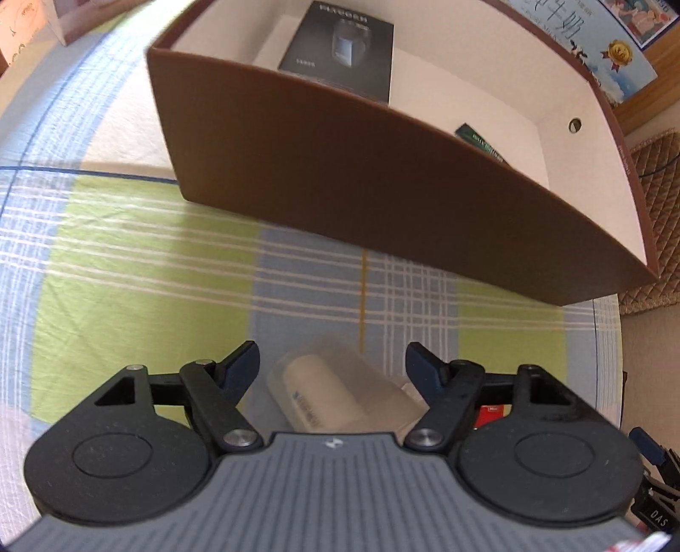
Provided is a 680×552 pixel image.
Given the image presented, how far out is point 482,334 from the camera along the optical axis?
0.731 feet

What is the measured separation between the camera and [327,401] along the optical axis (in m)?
0.14

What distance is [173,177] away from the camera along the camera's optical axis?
18.8 centimetres

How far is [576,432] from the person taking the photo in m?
0.05

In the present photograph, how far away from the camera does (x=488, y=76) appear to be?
0.28 meters

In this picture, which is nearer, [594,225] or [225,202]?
[594,225]

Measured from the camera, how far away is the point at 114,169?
0.577 feet

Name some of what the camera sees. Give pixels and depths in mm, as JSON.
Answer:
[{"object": "white roll", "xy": [335, 395], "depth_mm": 139}, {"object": "brown box", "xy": [340, 169], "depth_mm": 129}]

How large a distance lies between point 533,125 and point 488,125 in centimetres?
10.3

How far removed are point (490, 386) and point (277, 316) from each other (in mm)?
130

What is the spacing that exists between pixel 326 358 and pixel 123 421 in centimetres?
13.9

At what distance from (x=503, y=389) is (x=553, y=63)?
355 millimetres

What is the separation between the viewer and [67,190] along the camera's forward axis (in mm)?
161

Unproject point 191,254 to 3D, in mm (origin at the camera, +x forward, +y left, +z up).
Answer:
(180, 87, 9)

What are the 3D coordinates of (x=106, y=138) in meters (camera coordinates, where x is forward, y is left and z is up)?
(0.178, 0.171, 0.099)

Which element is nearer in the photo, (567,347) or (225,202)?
(225,202)

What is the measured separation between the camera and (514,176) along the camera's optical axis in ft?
0.34

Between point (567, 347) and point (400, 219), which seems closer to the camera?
point (400, 219)
